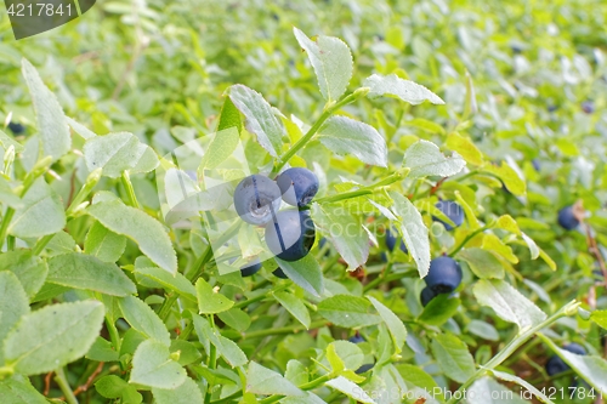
### I'm checking: the green stem near (x=317, y=127) further than 300 millimeters from the camera?
1) No 2) Yes
1

### Please report the distance between the lens and the point at (x=85, y=271).
1) 133 millimeters 2) 277 millimeters 3) 578 millimeters 4) 64 millimeters
1

### What's the camera's distance to the cluster of blueberry near (x=276, y=221)?
1) 140 millimeters 2) 70 millimeters 3) 17 millimeters 4) 35 millimeters
1

### how far away is the green leaf near (x=47, y=114) from the camera in this shot
1) 124 millimeters 2) 193 millimeters
1

### The blueberry near (x=290, y=234) is how far from the camera?
1) 246 millimeters 2) 139 millimeters
2

### How far away does the point at (x=316, y=47) sit from the point where this was shot?
1) 531 millimeters 2) 147 millimeters 3) 77 millimeters 4) 280 millimeters
2

### The point at (x=288, y=194) closer than 300 millimeters to the lens?
1) Yes 2) No
1

### Camera distance of the point at (x=418, y=154)?
1) 229 millimeters 2) 148 millimeters
2

